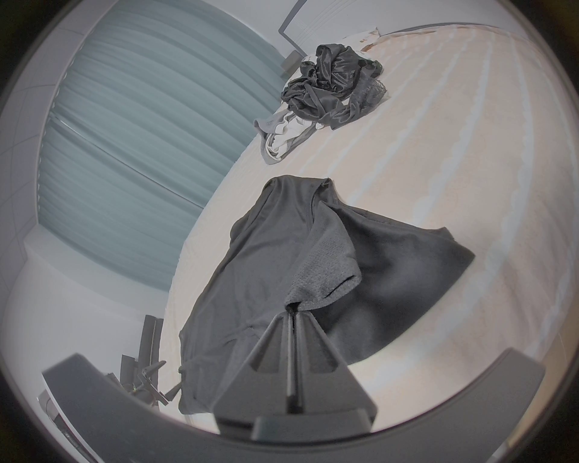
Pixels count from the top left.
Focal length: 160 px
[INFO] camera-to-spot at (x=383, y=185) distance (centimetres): 15.8
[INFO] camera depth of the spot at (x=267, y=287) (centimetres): 21.4
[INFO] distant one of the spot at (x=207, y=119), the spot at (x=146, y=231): spot at (x=146, y=231)
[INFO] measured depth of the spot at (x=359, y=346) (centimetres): 10.4
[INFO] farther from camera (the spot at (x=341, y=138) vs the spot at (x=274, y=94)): spot at (x=274, y=94)
